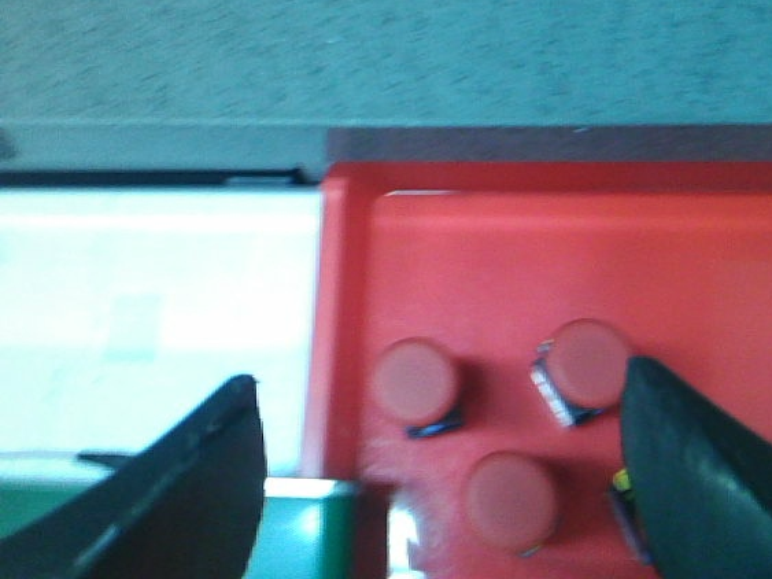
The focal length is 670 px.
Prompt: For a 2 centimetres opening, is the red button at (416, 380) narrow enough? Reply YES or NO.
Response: NO

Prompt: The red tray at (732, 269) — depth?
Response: 36.8 centimetres

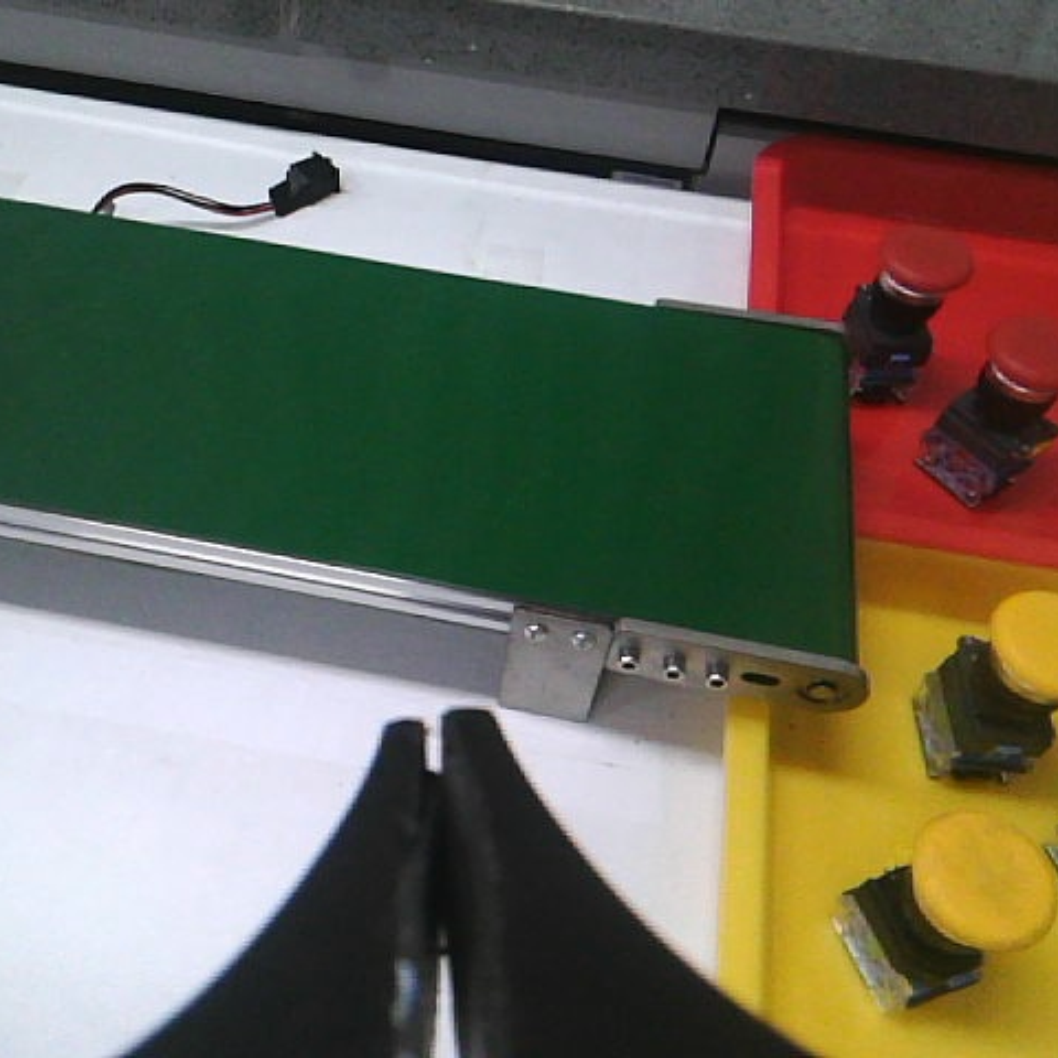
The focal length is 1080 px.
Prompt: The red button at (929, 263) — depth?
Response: 44.5 centimetres

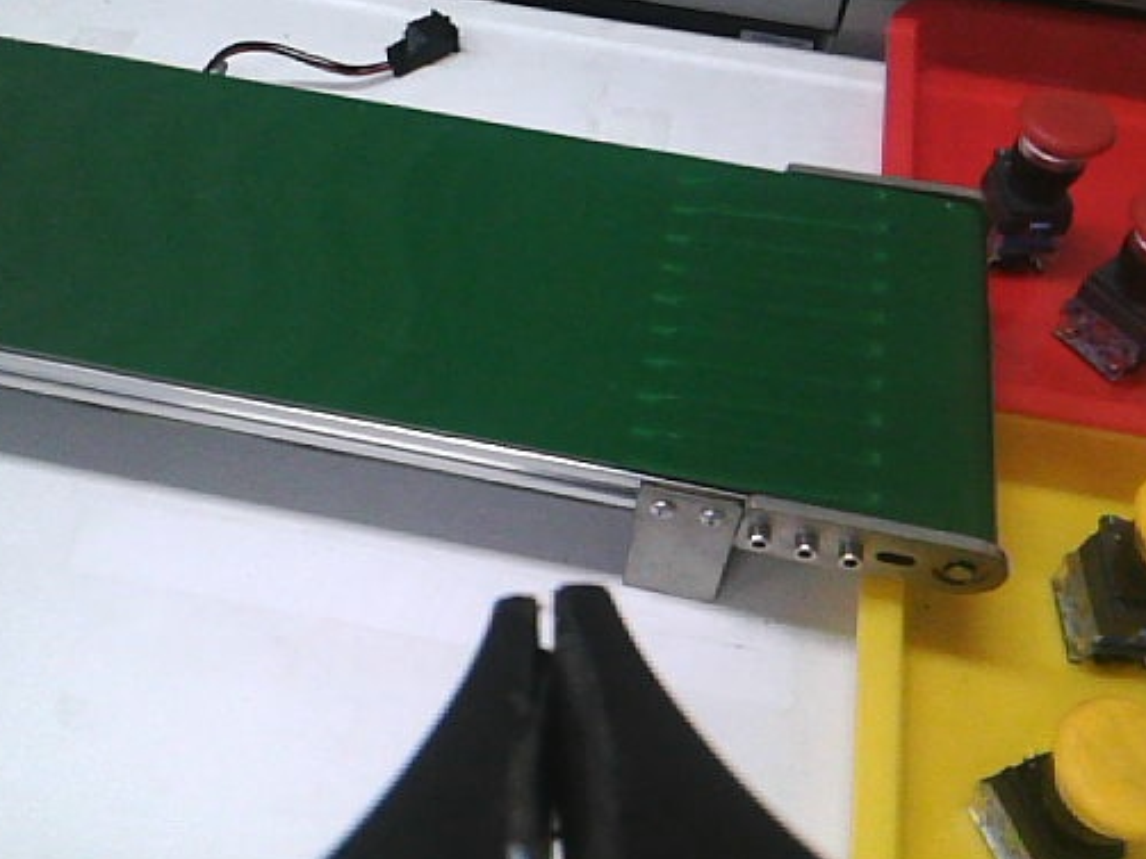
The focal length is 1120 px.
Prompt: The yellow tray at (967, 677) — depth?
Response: 38.9 centimetres

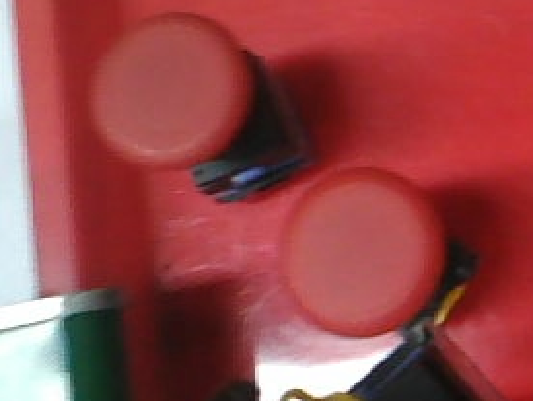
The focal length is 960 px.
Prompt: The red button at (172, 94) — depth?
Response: 23.5 centimetres

